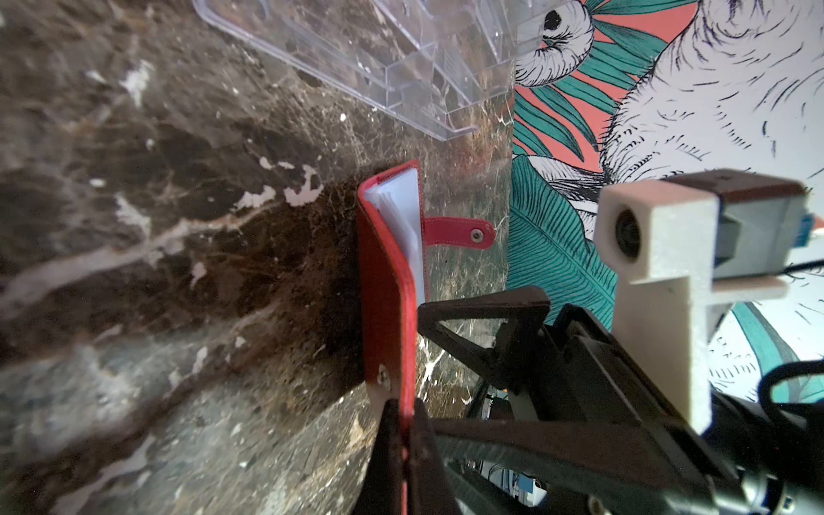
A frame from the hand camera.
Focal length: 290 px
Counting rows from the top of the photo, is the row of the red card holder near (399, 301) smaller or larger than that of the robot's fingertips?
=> smaller
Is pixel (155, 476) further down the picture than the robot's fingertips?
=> yes
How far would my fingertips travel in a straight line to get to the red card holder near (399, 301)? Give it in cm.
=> approx. 3.7 cm
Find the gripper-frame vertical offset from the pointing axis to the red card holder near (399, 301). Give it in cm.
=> up by 3.5 cm
